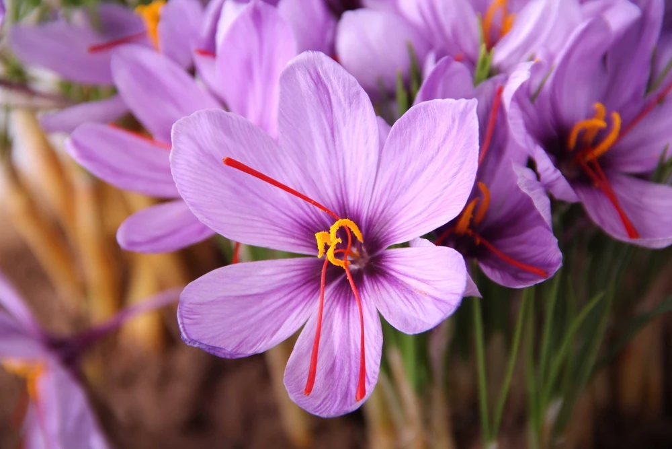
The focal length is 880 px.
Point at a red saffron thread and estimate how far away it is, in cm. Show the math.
Pixel: (318, 333)
Edges: (307, 395), (326, 258)
Size in the image = √((326 - 307)² + (395 - 258)²) = 138 px
Actual size ≈ 2.2 cm
Distance from the camera = focal length × actual size / size in the image = 880 × 2.2 / 138 = 14.0 cm
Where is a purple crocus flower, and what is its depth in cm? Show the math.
Pixel: (329, 219)
Edges: (289, 394), (361, 89)
Size in the image = √((361 - 289)² + (394 - 89)²) = 313 px
Actual size ≈ 5.1 cm
Distance from the camera = focal length × actual size / size in the image = 880 × 5.1 / 313 = 14.3 cm
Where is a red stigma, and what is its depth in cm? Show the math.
Pixel: (275, 183)
Edges: (224, 157), (339, 217)
Size in the image = √((339 - 224)² + (217 - 157)²) = 130 px
Actual size ≈ 2.0 cm
Distance from the camera = focal length × actual size / size in the image = 880 × 2.0 / 130 = 13.5 cm
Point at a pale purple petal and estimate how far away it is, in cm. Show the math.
Pixel: (329, 132)
Edges: (306, 52), (360, 225)
Size in the image = √((360 - 306)² + (225 - 52)²) = 181 px
Actual size ≈ 2.9 cm
Distance from the camera = focal length × actual size / size in the image = 880 × 2.9 / 181 = 14.1 cm
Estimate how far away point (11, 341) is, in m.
0.213
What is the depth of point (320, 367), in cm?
14.4
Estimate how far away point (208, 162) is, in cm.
14.1
